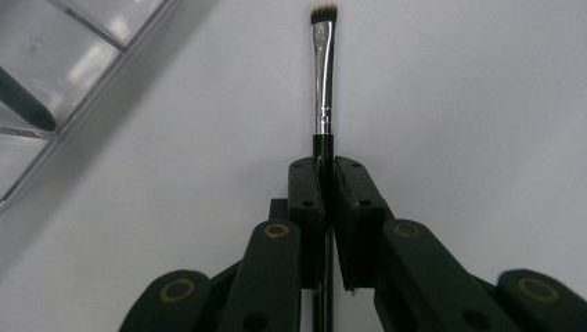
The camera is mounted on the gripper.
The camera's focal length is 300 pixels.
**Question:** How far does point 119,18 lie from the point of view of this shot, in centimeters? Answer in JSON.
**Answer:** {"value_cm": 10.9}

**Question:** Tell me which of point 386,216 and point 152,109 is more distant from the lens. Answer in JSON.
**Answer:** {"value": "point 152,109"}

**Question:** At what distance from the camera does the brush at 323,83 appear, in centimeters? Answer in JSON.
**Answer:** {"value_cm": 11.1}

